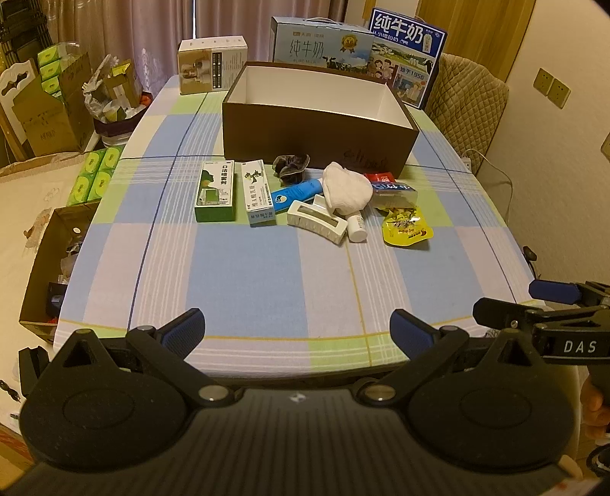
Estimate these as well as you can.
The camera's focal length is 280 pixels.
The real width of the white box @ column 257, row 195 is roughly 4cm.
The image puts the blue tube at a depth of 45cm.
Measured from the camera, the yellow snack pouch is 43cm away.
